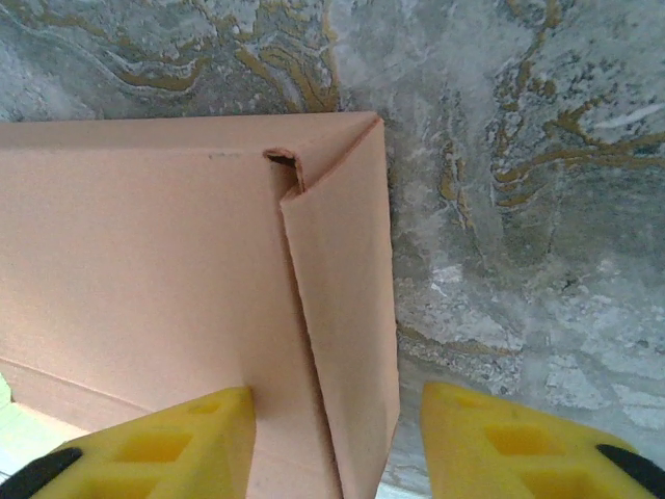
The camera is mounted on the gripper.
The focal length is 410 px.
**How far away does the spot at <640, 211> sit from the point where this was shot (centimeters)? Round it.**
It's 8 centimeters away.

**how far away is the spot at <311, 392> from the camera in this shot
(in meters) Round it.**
Maybe 0.08 meters.

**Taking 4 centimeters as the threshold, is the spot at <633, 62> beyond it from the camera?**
Yes

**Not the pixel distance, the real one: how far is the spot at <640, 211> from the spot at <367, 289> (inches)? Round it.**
roughly 2 inches

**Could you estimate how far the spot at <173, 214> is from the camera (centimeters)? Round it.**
It's roughly 8 centimeters from the lens.

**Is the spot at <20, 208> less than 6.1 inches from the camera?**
Yes

